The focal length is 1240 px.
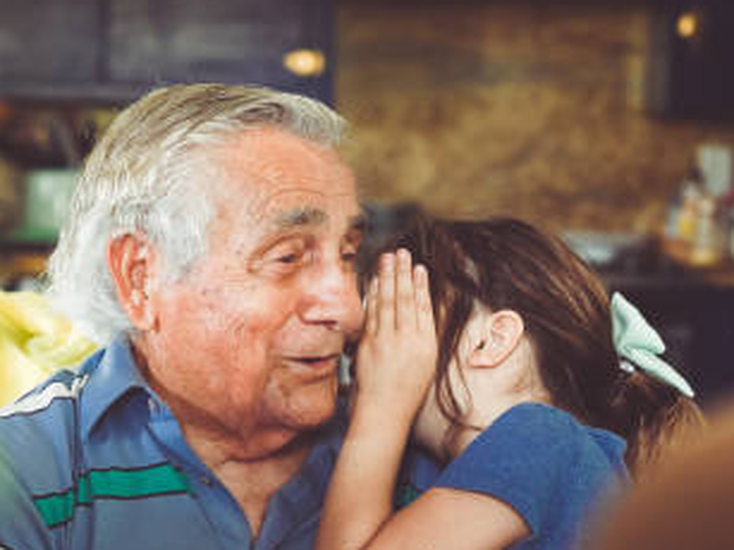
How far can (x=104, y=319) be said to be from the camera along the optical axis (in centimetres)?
153

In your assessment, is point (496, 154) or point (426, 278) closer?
point (426, 278)

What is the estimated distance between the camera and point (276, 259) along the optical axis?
4.70 feet

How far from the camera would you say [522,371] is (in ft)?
4.90

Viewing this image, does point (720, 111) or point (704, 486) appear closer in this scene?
point (704, 486)

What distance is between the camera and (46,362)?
5.49ft

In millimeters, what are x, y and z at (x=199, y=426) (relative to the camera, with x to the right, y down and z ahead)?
(-199, 181, 1466)

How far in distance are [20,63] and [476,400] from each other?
11.3 feet

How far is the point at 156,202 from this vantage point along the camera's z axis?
1449 millimetres

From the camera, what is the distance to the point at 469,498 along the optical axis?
124 centimetres

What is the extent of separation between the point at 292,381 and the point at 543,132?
12.3 ft

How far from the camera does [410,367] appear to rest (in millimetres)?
1409

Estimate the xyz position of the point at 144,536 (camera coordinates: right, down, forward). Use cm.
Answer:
(-24, 28, 132)

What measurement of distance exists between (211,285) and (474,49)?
3.70 m

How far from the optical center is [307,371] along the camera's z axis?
1.43 metres

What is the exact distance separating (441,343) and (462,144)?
3563mm

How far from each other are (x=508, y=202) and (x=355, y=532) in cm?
382

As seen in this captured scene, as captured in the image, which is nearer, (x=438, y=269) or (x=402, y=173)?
(x=438, y=269)

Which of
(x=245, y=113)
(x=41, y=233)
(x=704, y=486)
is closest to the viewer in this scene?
(x=704, y=486)

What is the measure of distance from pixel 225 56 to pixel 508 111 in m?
1.17

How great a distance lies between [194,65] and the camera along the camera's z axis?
4.56m

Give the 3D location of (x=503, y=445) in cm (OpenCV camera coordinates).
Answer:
(14, 17, 126)

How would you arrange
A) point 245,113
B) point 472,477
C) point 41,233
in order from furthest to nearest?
point 41,233, point 245,113, point 472,477
